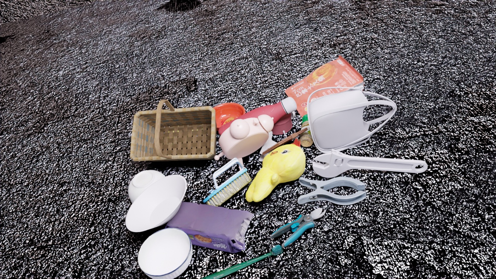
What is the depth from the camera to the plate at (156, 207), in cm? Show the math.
Edge pixels: (130, 231), (184, 177)
Physical size parallel to the image plane: about 18.4 cm
Size in the image = sqrt((184 - 130)^2 + (231 - 177)^2) = 76 px
Focal length: about 360 px
Depth = focal length * physical size / size in the image = 360 * 18.4 / 76 = 87.2 cm
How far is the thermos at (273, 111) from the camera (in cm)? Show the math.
Edge pixels: (219, 134), (296, 107)
Physical size parallel to the image plane: about 23.9 cm
Size in the image = sqrt((296 - 219)^2 + (134 - 107)^2) = 82 px
Depth = focal length * physical size / size in the image = 360 * 23.9 / 82 = 104.9 cm
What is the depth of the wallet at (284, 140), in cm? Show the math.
Edge pixels: (261, 155), (307, 127)
Physical size parallel to the image plane: about 14.7 cm
Size in the image = sqrt((307 - 261)^2 + (155 - 127)^2) = 54 px
Depth = focal length * physical size / size in the image = 360 * 14.7 / 54 = 98.0 cm
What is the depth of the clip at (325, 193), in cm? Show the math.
Edge pixels: (299, 196), (366, 196)
Physical size parallel to the image plane: about 16.5 cm
Size in the image = 366 - 299 = 67 px
Depth = focal length * physical size / size in the image = 360 * 16.5 / 67 = 88.7 cm
